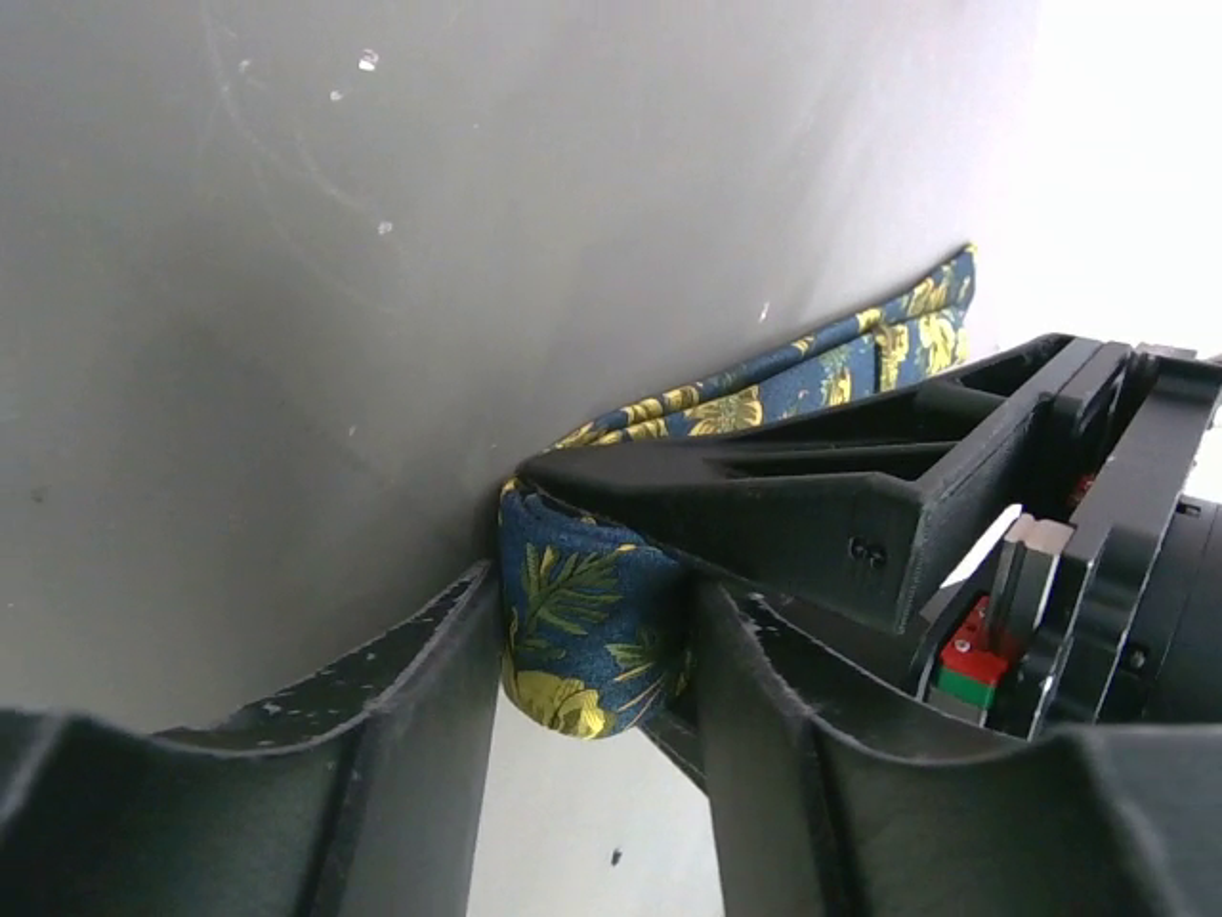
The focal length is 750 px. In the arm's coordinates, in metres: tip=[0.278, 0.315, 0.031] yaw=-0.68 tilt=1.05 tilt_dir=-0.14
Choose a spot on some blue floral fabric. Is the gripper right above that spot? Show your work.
Blue floral fabric: pixel (596, 621)
Where the gripper would land: (523, 541)
Offset right in the picture ≈ -0.017 m, after correcting for the viewing angle (in raw pixels, the point is right of the landing spot)
Offset up in the picture ≈ 0.002 m
Picture right, in the arm's axes = (cos(yaw), sin(yaw)) = (cos(-0.68), sin(-0.68)) = (0.778, -0.629)
Picture up, in the arm's axes = (-sin(yaw), cos(yaw)) = (0.629, 0.778)
Move = offset right × picture right + offset up × picture up = -0.017 × (0.778, -0.629) + 0.002 × (0.629, 0.778) = (-0.012, 0.012) m
New position = tip + move = (0.278, 0.315) + (-0.012, 0.012) = (0.266, 0.327) m
Distance to move = √((-0.012)² + 0.012²) = 0.017 m
Lined up (within 0.02 m)? 0.017 < 0.02, so yes
